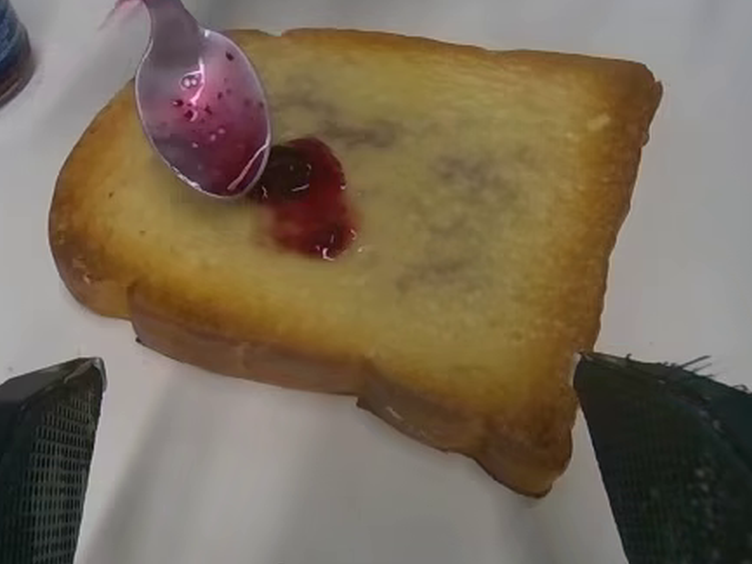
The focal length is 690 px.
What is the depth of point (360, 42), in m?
0.185
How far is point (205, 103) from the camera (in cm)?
13.8
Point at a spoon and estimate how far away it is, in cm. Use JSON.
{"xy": [198, 87], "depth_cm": 13.7}
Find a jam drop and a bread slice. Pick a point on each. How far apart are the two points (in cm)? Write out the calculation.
Jam drop: pixel (303, 184), depth ≈ 15.5 cm
Bread slice: pixel (492, 162), depth ≈ 15.2 cm
Gap across the image ≈ 4.2 cm
Depth gap = 15.5 − 15.2 = 0.3 cm
Straight-line distance = √(gap across the image² + depth gap²) = √(4.2² + 0.3²) = 4.2 cm
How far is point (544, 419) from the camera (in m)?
0.120
